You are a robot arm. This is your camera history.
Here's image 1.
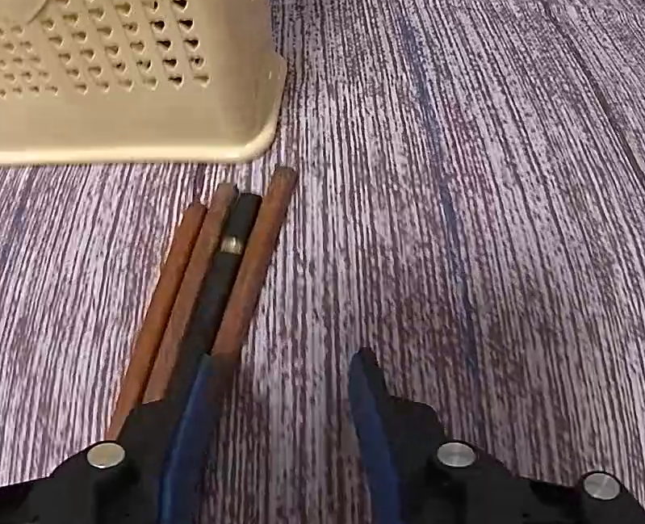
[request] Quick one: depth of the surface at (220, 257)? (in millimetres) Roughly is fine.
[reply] 150
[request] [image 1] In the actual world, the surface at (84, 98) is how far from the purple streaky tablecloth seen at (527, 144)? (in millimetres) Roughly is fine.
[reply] 162
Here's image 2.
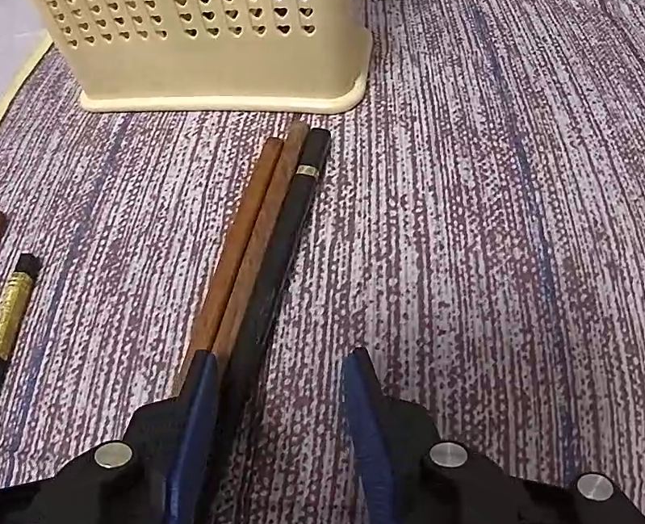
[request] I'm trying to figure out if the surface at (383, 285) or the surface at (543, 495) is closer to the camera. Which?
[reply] surface at (543, 495)
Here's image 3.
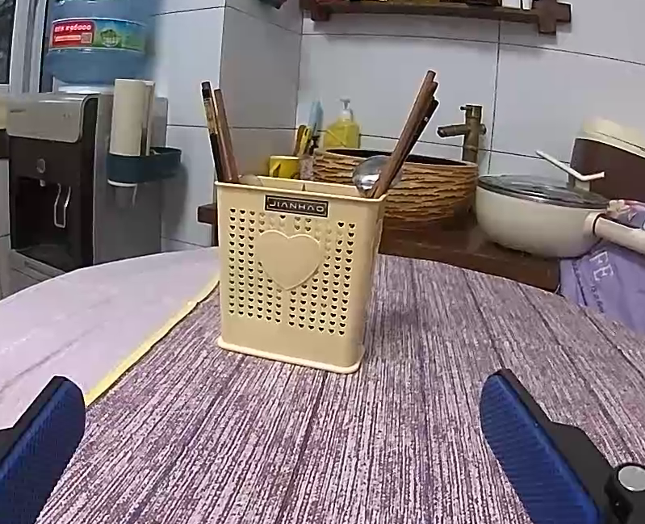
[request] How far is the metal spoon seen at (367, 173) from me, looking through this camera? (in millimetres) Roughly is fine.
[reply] 449
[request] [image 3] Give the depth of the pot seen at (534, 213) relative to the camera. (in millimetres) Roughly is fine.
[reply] 846
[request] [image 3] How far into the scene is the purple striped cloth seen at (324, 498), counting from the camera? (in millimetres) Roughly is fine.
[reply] 273
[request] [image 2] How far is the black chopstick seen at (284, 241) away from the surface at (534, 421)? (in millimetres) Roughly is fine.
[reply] 92
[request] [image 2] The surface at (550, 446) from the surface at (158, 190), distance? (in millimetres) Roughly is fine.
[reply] 155
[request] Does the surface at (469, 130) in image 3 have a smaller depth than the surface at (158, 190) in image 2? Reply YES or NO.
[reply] NO
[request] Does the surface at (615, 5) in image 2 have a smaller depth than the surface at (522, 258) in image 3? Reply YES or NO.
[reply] YES
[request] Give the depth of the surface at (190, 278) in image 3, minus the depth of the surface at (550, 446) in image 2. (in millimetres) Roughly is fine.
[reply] 511
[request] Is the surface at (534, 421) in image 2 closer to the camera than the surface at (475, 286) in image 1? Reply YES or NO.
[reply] YES
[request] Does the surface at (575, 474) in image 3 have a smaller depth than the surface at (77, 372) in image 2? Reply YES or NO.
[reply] YES
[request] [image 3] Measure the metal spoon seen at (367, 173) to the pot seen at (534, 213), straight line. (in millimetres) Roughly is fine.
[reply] 527
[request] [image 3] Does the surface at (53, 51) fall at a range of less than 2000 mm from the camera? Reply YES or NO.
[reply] YES
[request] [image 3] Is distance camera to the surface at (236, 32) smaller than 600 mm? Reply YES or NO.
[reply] NO
